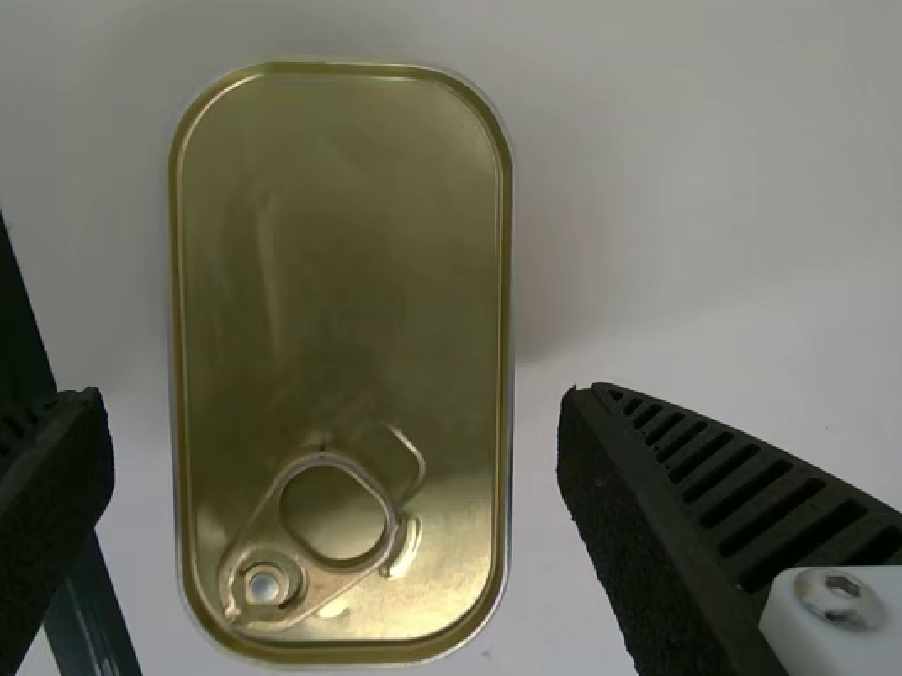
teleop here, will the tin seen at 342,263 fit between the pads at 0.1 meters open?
yes
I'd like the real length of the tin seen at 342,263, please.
around 0.101 meters
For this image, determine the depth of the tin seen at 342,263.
around 0.108 meters
